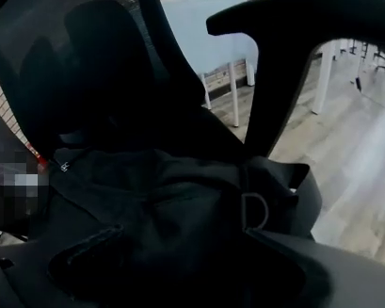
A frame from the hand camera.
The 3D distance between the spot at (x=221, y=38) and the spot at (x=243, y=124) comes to 0.610m.
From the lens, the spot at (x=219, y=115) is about 1.105m away.
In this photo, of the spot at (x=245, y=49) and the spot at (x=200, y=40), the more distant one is the spot at (x=245, y=49).
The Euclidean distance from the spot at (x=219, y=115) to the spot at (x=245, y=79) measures 0.603m.
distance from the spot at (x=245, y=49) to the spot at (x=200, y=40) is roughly 0.216m
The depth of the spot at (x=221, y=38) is 0.468m.
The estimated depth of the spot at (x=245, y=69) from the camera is 1.265m.
